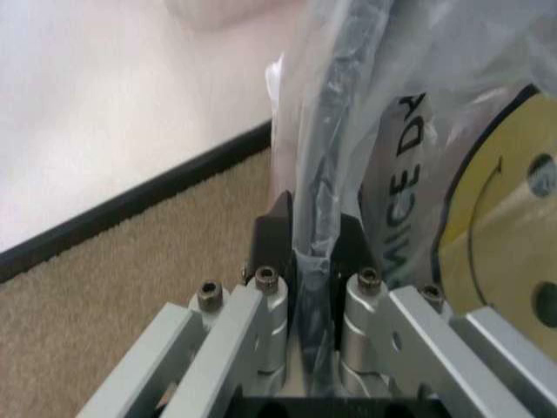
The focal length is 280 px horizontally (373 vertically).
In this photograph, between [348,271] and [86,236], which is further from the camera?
[86,236]

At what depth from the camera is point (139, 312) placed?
16.84 inches

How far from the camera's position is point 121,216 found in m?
0.453

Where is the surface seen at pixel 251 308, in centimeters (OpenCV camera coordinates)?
(-0.7, 2.0, 7.8)

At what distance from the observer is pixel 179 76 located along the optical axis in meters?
0.330

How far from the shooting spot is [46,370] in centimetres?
40.3

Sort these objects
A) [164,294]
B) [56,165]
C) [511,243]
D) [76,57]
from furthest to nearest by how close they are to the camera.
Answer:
1. [164,294]
2. [56,165]
3. [76,57]
4. [511,243]

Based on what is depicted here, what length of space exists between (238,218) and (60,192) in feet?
0.816

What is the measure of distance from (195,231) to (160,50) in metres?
0.224

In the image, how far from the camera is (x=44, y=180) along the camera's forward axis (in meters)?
0.354

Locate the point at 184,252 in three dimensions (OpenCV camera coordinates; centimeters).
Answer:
(-14.8, 5.1, 45.3)

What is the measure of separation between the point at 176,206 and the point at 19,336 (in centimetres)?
26.3

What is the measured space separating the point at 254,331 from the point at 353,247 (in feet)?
0.156

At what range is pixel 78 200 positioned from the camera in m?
0.401

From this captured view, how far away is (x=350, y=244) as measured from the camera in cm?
10.8

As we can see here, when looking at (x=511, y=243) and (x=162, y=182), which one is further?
(x=162, y=182)

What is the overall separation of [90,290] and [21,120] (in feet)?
0.719

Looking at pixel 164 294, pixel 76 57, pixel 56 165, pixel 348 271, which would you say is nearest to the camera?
pixel 348 271

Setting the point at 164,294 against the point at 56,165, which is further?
the point at 164,294

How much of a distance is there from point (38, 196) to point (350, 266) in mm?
433

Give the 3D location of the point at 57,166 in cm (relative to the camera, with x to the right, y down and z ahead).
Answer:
(-27.5, -4.1, 34.8)

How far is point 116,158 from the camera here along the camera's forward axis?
0.377m

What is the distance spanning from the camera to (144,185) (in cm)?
43.5
